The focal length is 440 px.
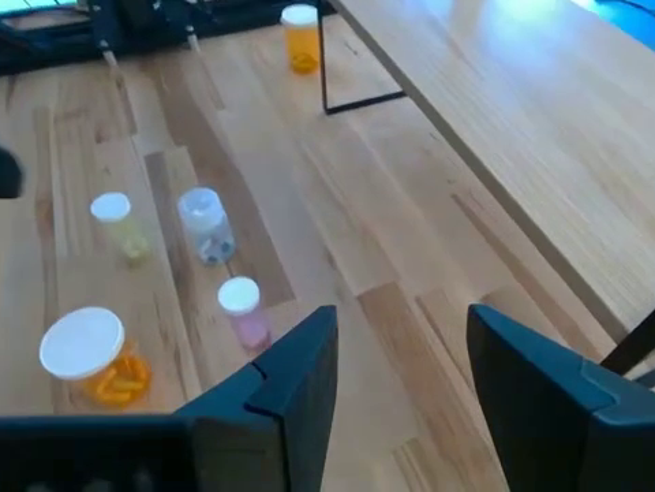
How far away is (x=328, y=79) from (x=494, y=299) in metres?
0.36

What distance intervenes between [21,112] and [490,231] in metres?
0.54

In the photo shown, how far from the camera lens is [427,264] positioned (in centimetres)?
38.2

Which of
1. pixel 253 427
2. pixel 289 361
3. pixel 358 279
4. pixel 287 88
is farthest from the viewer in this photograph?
pixel 287 88

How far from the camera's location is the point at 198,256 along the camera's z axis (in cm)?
39.6

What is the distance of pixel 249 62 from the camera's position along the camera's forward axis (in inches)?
23.41

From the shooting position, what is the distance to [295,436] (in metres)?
0.07

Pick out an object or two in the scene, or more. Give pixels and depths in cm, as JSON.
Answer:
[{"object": "little pink bottle", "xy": [243, 310], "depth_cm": 29.4}, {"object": "wide white cap", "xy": [92, 357], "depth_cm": 27.0}]

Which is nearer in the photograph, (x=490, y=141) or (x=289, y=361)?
(x=289, y=361)

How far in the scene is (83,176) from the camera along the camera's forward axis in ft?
1.53

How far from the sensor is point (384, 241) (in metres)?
0.40

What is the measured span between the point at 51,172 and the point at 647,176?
519mm

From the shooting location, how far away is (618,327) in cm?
17.8

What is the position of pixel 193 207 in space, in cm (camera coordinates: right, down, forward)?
(-10.2, -3.0, 34.9)

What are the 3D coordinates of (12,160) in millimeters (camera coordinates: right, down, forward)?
(-177, -48, 264)

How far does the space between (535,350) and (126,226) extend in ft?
1.15

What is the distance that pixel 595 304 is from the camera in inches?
7.45

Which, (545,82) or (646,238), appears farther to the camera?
(545,82)
